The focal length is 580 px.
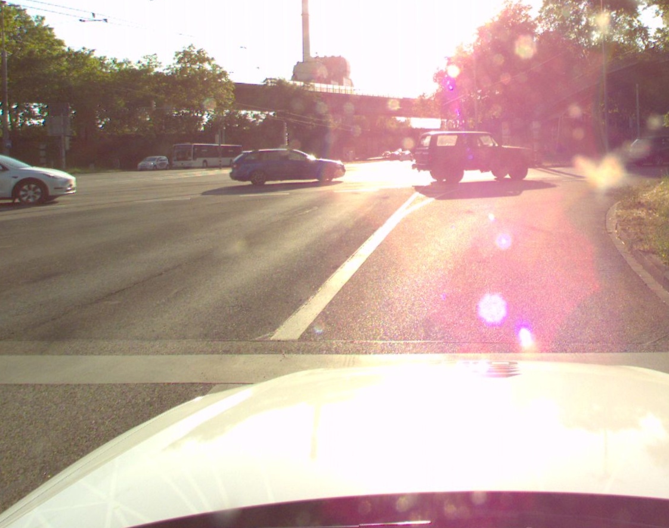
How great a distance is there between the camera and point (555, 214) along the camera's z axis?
1148cm

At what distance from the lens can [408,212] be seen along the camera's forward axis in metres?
12.8

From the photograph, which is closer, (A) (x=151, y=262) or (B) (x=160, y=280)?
(B) (x=160, y=280)

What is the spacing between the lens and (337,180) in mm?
25120

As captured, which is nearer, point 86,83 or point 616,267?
point 616,267

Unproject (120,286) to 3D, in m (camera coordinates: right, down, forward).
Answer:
(-2.29, 0.17, 7.42)

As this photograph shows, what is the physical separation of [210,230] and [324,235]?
2434 millimetres

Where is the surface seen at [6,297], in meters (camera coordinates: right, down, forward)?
(-3.25, 0.25, 7.09)

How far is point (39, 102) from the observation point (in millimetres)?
63620

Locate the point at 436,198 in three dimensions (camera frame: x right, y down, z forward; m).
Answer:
(2.82, -1.69, 15.55)

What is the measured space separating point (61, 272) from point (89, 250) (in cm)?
180

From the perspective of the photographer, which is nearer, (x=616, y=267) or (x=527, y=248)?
(x=616, y=267)

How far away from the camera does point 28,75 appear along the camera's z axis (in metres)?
63.3

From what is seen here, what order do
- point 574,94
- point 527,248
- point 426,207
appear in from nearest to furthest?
point 527,248 < point 426,207 < point 574,94

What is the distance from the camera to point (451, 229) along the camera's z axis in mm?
10090

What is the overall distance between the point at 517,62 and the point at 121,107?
4682cm

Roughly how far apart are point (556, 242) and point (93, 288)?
6.00m

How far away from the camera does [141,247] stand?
10.2 metres

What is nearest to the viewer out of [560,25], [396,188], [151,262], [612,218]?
[151,262]

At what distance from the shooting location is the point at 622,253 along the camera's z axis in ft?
24.2

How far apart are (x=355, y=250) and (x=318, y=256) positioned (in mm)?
546

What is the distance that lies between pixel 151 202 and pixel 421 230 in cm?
1086

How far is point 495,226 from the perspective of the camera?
10192mm
